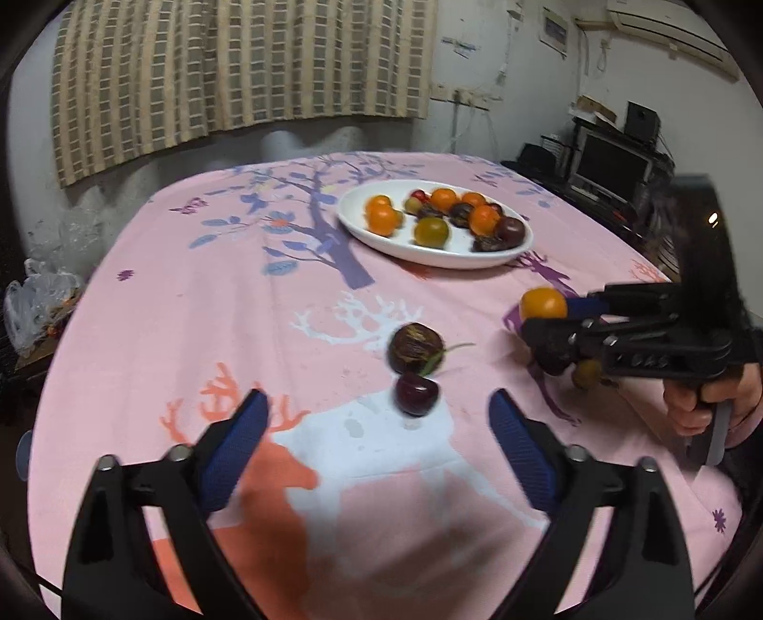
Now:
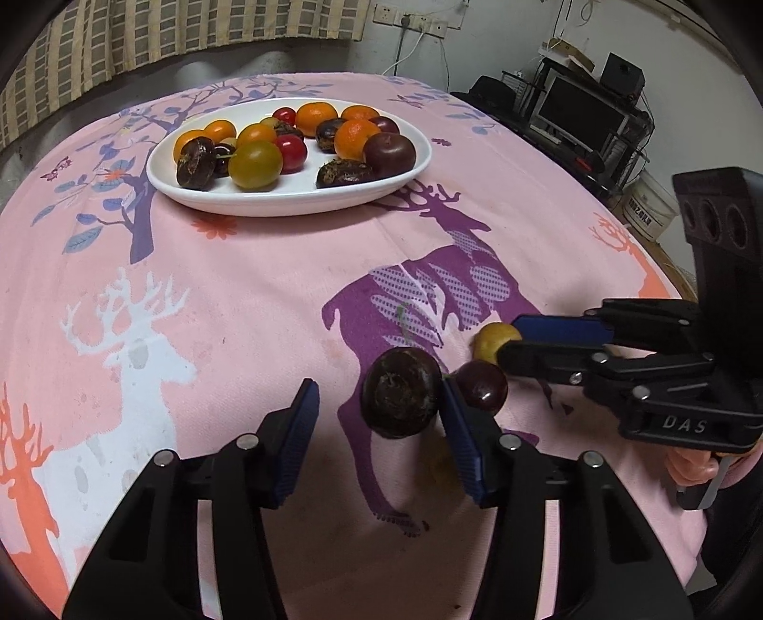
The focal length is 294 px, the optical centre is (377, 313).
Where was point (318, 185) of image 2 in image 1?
[474, 250]
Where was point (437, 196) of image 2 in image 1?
[534, 258]
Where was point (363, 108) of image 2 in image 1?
[475, 194]
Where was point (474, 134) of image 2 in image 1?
[540, 207]
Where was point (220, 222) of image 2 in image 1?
[414, 268]
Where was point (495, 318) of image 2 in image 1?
hidden
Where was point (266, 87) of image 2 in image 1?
[376, 165]
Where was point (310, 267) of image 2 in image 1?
[488, 298]
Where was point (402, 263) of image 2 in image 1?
hidden
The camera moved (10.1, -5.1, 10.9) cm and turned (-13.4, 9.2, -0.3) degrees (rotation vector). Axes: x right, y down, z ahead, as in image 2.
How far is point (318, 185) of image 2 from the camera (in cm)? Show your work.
In image 1: (474, 250)
Lens distortion: too large to triangulate
Depth by eye ≈ 19.0 cm
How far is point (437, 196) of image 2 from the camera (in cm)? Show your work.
In image 1: (534, 258)
Lens distortion: too large to triangulate
Depth by eye ≈ 23.8 cm
